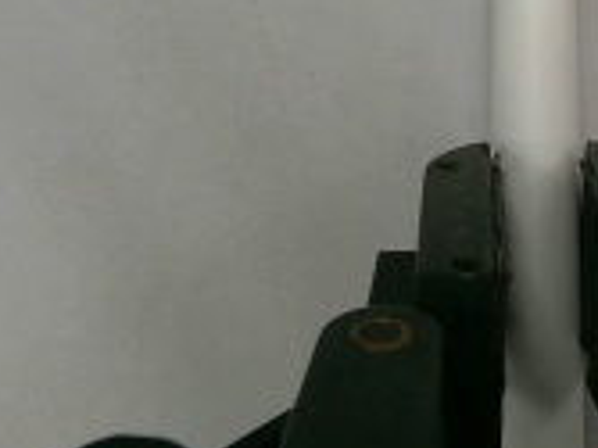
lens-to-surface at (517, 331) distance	9 centimetres
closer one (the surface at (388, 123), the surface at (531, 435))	the surface at (531, 435)
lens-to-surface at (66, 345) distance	13 centimetres
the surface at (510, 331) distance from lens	9 centimetres
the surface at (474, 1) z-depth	12 centimetres
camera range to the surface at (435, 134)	11 centimetres
